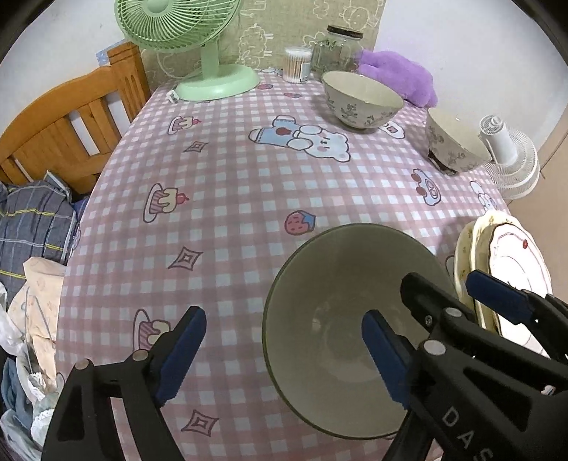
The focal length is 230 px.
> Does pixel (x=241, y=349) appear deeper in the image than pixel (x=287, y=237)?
no
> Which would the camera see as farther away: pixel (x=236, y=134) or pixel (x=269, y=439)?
pixel (x=236, y=134)
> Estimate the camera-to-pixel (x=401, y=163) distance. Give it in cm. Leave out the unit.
28.7
